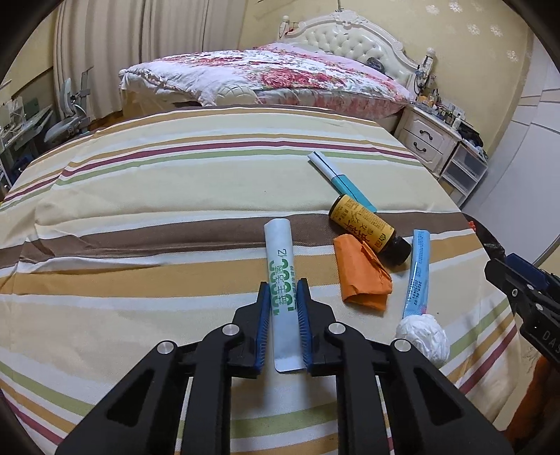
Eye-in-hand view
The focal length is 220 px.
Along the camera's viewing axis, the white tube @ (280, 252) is 12.9 cm out.
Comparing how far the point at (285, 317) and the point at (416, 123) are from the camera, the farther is the point at (416, 123).
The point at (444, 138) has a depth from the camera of 119.5 cm.
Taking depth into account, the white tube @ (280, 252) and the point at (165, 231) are 8.6 cm apart.
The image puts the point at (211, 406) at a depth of 4.0 cm.
